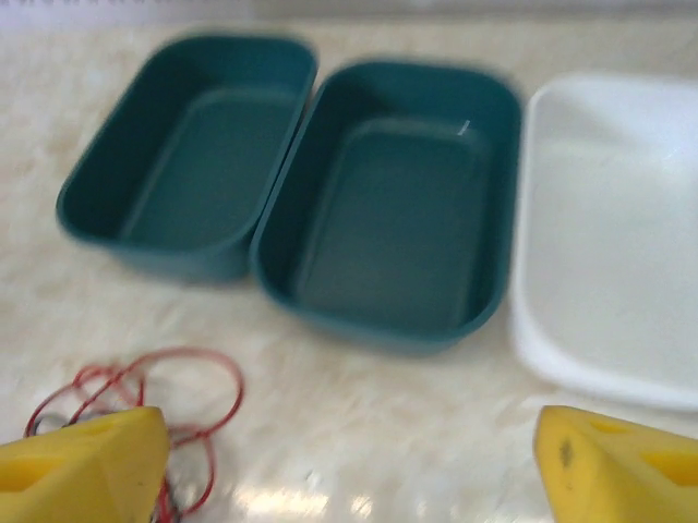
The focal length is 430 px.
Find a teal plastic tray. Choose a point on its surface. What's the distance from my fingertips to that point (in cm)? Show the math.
Where the fingertips would meet: at (352, 428), depth ≈ 9.3 cm
Teal plastic tray: at (384, 236), depth ≈ 35.1 cm
Ahead = object depth − fingertip depth = 35.1 − 9.3 = 25.8 cm
Right of the fingertips ≈ 2.8 cm
Down from the fingertips ≈ -5.9 cm
Straight-line distance = √(ahead² + right² + down²) = √(25.8² + 2.8² + (-5.9)²) = 26.6 cm
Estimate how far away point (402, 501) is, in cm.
26.1
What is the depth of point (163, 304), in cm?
34.3
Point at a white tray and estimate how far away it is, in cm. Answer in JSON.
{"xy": [604, 282], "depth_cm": 31.6}
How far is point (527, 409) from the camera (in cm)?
28.0
